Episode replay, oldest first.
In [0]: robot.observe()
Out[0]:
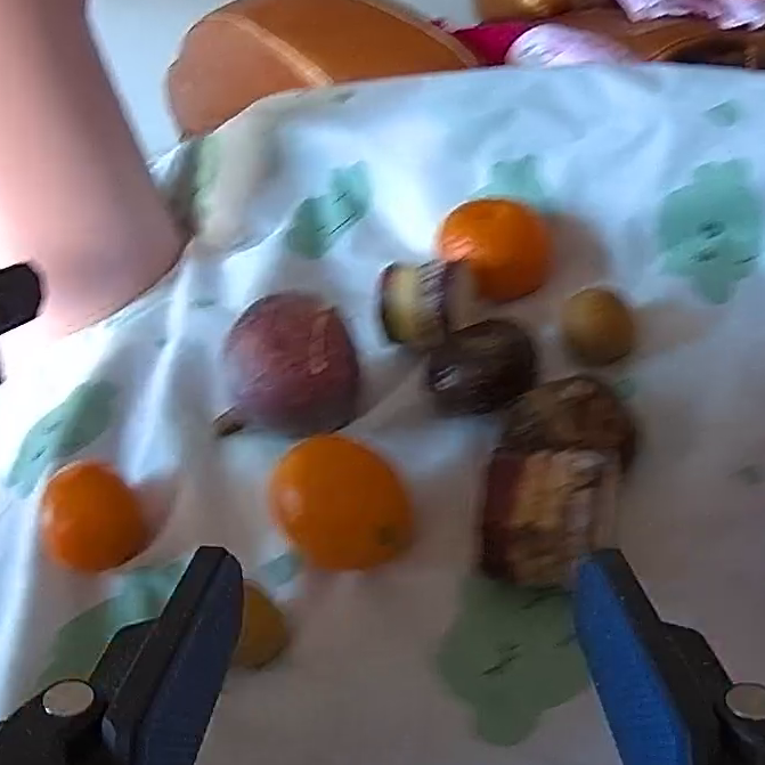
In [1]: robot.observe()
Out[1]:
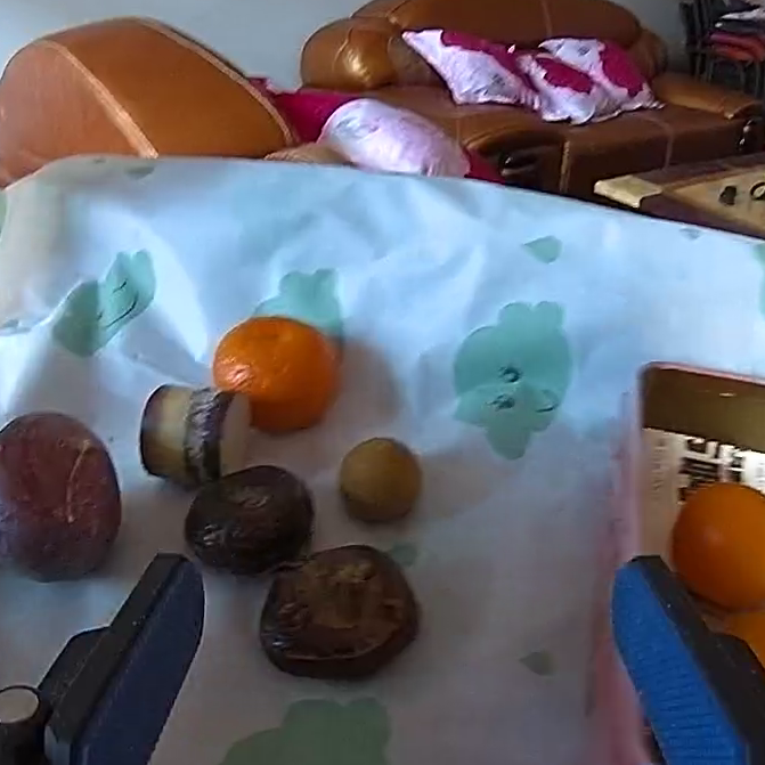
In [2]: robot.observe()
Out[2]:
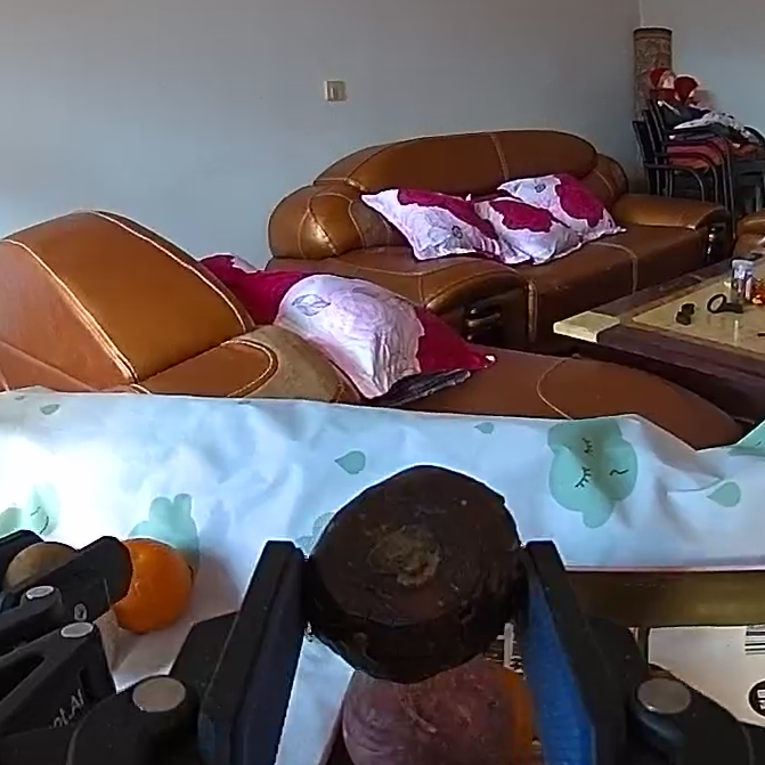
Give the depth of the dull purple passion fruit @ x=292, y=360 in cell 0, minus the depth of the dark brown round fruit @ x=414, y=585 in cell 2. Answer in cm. 10.6 cm
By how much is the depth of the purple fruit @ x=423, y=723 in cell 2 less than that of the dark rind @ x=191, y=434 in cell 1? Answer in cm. 5.1 cm
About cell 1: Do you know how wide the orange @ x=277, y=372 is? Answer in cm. About 4.8 cm
